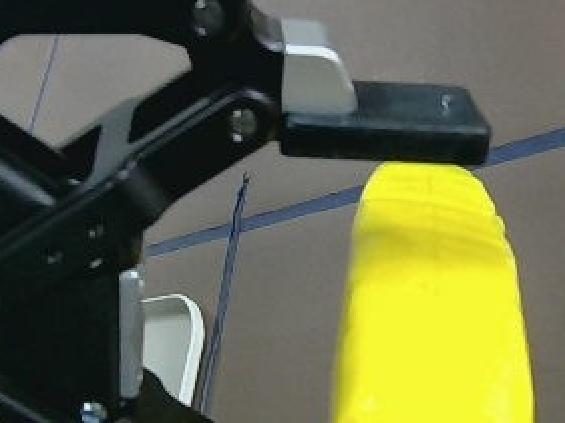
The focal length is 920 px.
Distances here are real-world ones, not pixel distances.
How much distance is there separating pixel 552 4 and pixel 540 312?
16.7 centimetres

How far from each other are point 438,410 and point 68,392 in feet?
0.253

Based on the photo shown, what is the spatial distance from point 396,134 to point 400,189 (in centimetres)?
3.1

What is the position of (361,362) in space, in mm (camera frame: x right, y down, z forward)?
(14, 27, 161)

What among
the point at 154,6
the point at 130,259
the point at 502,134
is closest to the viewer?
the point at 154,6

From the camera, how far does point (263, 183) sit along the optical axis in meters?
0.621

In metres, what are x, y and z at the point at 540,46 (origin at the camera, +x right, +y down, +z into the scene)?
(0.133, -0.085, 0.471)

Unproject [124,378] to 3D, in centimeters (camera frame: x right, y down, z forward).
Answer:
(-3.2, 3.4, 18.9)

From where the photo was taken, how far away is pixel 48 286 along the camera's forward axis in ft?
0.567

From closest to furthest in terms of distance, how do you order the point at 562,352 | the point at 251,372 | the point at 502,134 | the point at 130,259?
the point at 130,259
the point at 562,352
the point at 502,134
the point at 251,372

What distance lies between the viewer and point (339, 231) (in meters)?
0.544

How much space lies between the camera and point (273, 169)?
618mm

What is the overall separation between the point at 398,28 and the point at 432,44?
3.7 centimetres

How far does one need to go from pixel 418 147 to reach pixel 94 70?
785mm

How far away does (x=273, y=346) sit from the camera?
0.553 meters

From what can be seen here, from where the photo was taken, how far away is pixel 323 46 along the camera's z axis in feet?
0.514

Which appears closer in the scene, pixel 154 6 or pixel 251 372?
pixel 154 6

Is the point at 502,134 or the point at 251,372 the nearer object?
the point at 502,134

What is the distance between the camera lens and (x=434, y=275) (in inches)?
6.87

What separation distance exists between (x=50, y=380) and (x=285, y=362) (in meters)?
0.362

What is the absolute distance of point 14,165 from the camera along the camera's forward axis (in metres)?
0.167

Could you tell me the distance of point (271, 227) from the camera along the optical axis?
23.48 inches

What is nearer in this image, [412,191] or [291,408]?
[412,191]
